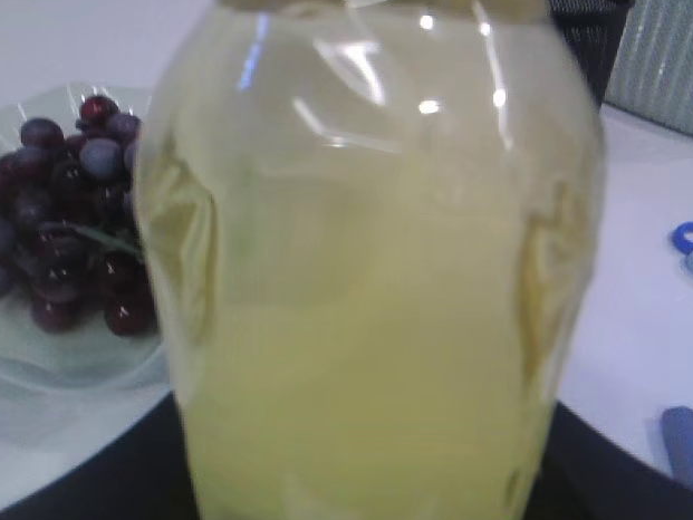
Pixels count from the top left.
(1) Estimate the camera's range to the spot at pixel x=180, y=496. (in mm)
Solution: 71 millimeters
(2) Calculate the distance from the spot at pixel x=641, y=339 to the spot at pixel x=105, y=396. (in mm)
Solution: 215 millimeters
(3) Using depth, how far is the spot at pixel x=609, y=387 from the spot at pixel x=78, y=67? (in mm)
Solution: 465 millimeters
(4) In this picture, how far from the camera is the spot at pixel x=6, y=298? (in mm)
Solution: 231 millimeters
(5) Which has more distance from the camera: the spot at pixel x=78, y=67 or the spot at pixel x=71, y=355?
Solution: The spot at pixel x=78, y=67
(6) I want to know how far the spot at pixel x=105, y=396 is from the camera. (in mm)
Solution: 209 millimeters
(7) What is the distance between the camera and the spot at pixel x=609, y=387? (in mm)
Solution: 214 millimeters
